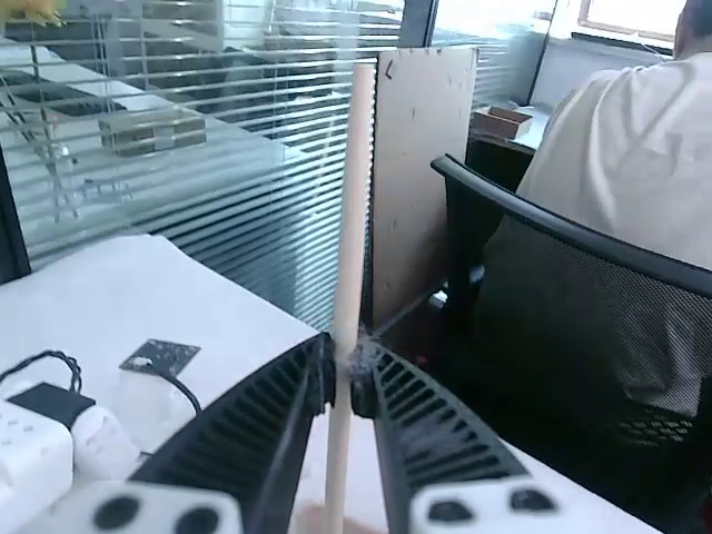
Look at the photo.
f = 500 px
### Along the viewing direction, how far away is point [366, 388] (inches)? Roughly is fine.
Point [366, 388] sits about 5in away.

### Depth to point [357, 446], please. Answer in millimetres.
About 513mm.

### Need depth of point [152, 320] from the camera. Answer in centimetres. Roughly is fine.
It's about 62cm away.

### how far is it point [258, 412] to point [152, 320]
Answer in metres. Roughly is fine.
Straight line: 0.57m.

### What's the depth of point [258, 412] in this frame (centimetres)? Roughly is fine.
About 10cm.

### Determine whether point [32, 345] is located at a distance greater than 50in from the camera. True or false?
false

